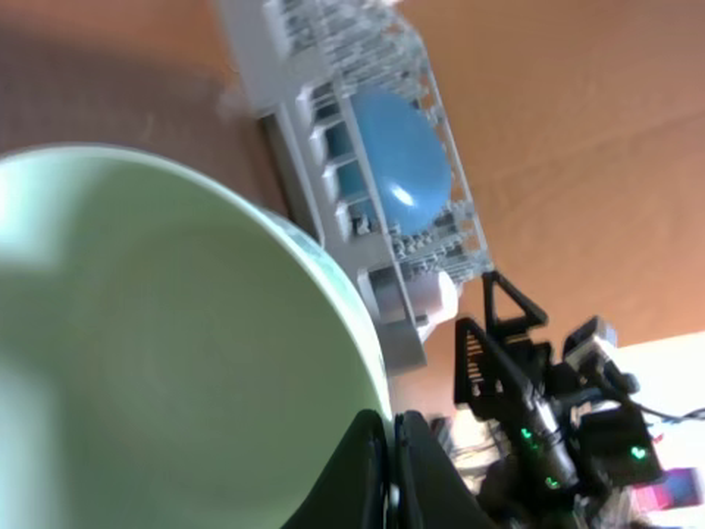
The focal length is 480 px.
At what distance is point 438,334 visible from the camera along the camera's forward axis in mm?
833

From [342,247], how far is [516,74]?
2.102ft

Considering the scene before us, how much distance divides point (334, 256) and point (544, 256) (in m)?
0.61

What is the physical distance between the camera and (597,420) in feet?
1.35

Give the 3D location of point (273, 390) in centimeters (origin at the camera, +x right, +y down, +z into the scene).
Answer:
(-2.4, 3.9, 14.9)

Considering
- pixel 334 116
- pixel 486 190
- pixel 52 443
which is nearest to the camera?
pixel 52 443

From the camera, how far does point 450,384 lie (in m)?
0.83

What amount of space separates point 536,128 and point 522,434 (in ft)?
2.23

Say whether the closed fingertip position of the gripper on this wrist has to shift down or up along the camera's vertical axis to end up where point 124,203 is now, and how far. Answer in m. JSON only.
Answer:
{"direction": "up", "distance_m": 0.050}

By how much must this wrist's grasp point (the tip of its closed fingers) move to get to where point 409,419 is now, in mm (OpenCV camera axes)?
(5, -6, -9)

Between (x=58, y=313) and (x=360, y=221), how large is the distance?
1.165 feet

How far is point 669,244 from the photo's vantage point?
2.790ft

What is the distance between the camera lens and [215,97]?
450 mm

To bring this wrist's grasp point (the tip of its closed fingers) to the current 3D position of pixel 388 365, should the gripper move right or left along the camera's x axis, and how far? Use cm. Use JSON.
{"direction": "right", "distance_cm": 3.2}

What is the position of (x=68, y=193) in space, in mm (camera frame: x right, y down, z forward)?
(-72, -18, 125)

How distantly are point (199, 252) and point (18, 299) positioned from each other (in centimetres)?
5.0

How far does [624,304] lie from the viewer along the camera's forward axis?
2.950 ft

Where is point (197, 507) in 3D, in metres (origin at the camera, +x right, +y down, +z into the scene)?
(-0.048, 0.076, 0.152)

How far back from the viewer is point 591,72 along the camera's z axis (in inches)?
33.59

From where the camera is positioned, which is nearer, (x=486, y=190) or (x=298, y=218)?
(x=298, y=218)

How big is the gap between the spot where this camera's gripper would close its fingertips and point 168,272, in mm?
86

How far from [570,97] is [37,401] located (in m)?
0.96

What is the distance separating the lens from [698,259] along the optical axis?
836mm

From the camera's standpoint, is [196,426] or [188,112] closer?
[196,426]

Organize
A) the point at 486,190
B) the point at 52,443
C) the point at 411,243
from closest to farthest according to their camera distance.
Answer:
1. the point at 52,443
2. the point at 411,243
3. the point at 486,190

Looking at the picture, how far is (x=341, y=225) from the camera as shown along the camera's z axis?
1.577 feet
